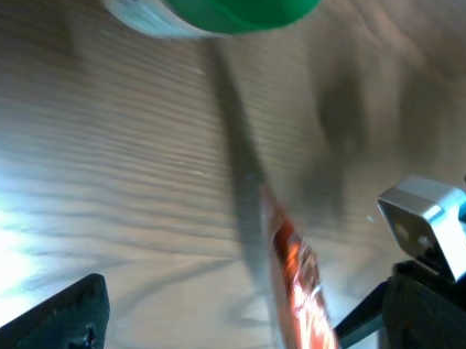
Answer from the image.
you're the gripper. is the green-lidded jar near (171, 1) less than 0.05 m from your fingertips? Answer yes or no. no
